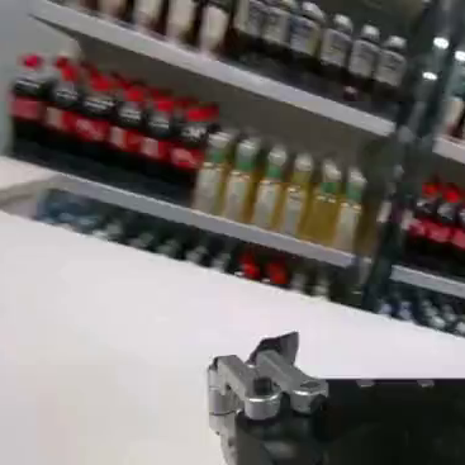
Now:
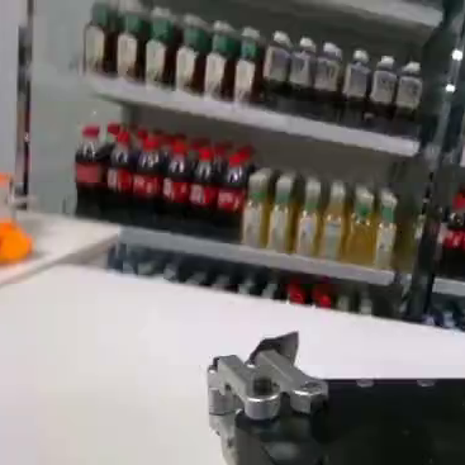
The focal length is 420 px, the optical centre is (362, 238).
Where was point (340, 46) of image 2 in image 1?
[322, 8]
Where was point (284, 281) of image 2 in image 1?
[237, 253]
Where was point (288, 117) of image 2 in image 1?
[258, 76]
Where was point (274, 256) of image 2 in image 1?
[228, 224]
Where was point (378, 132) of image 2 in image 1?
[352, 106]
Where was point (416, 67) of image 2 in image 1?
[400, 42]
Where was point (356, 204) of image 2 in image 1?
[323, 179]
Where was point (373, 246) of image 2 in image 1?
[334, 225]
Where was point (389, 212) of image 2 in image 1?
[356, 192]
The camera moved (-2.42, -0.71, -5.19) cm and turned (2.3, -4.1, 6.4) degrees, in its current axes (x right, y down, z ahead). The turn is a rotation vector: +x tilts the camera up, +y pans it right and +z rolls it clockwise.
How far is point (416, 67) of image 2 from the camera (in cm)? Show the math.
Match in image 1: (400, 42)
Lens distortion: small
Corrected for the turn = (400, 42) rotated by (-2.3, 4.1, -6.4) degrees = (409, 56)
Shift in y = 56 - 67 = -11 px
Pixels from centre = 56 - 238 = -182 px
Depth = (focal length · move down - pixels from centre · move ahead) / shift = (420 · (-0.71) - (-182) · (-5.19)) / (-11) = (-298.2 - 944.58) / (-11) = -1242.78 / (-11) = 113.0 cm
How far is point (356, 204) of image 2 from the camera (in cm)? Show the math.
Match in image 1: (323, 179)
Lens distortion: small
Corrected for the turn = (323, 179) rotated by (-2.3, 4.1, -6.4) degrees = (348, 199)
Shift in x = 348 - 356 = -8 px, too small to triangulate
Estimated depth ≈ 116.0 cm
